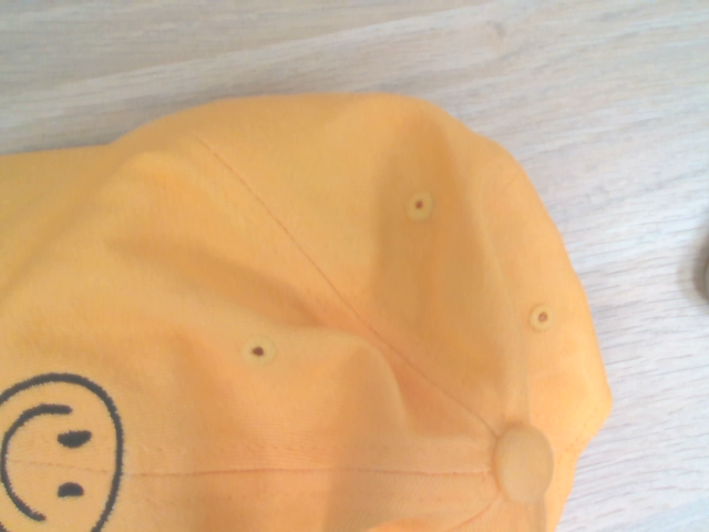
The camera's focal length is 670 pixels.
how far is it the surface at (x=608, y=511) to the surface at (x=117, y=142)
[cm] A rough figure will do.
I get 21 centimetres.
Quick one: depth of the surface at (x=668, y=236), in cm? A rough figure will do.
Close to 24 centimetres.
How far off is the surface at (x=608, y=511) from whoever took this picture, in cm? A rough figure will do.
I'd say 25 centimetres.
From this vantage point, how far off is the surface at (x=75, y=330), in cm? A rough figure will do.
Roughly 15 centimetres from the viewpoint.
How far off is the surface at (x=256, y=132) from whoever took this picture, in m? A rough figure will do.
About 0.17 metres.
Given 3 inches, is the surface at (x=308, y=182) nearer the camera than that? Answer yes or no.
No
